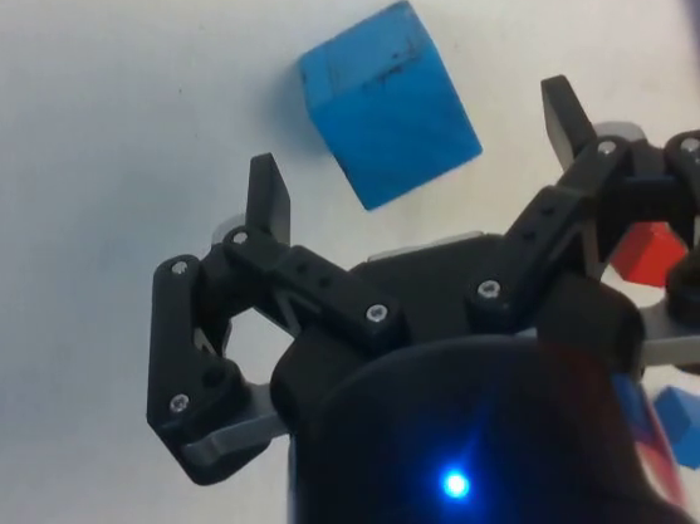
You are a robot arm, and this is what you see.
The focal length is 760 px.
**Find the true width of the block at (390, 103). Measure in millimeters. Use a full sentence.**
To grasp the block at (390, 103), the gripper must open about 46 mm.

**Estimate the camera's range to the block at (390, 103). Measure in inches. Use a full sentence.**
The distance from the camera to the block at (390, 103) is 9.9 in.

